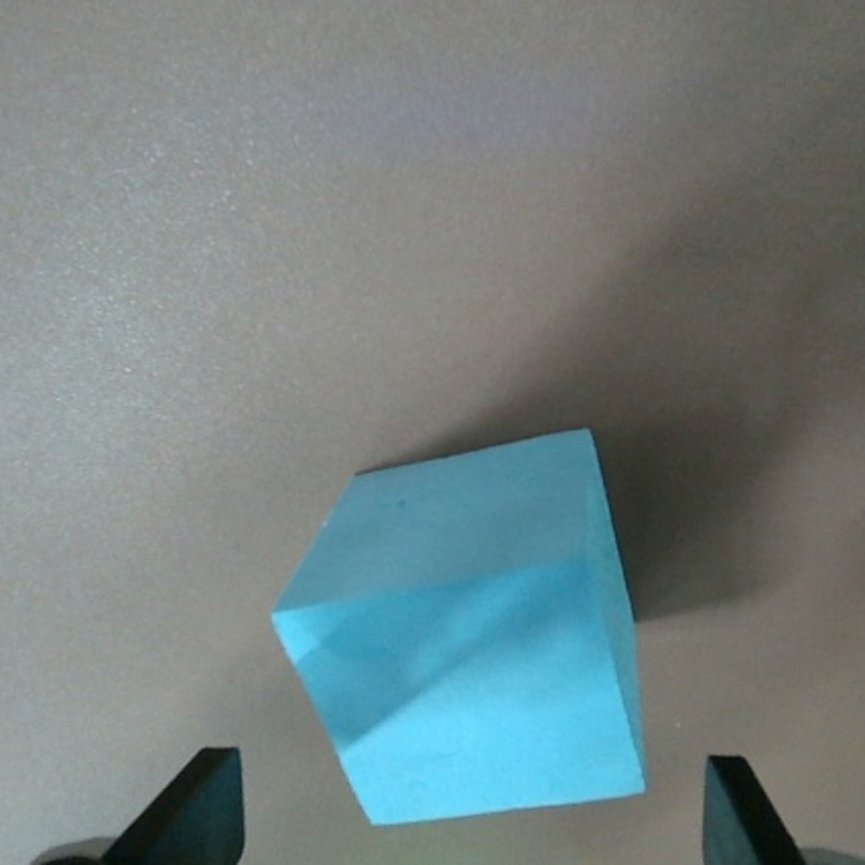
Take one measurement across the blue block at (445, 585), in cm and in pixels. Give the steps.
True span: about 7.9 cm
Edge pixels: (420, 464), (492, 810)
Apparent span = sqrt((492 - 420)^2 + (810 - 464)^2) = 353 px
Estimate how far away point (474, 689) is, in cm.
15.0
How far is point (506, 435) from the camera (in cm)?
18.9
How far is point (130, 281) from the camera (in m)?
0.177
